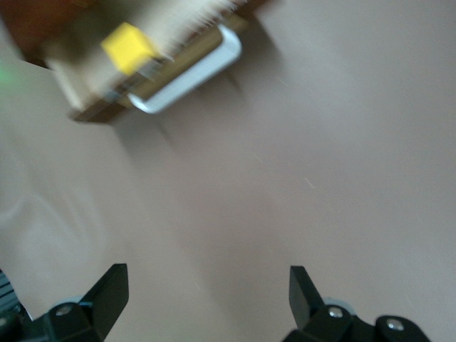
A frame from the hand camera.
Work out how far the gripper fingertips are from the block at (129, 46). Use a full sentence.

The gap between the jaw tips and the block at (129, 46) is about 33.3 cm.

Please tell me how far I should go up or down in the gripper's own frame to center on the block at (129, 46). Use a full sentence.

For the arm to point straight at the block at (129, 46), its up/down shift in the tool frame is 20.4 cm up.

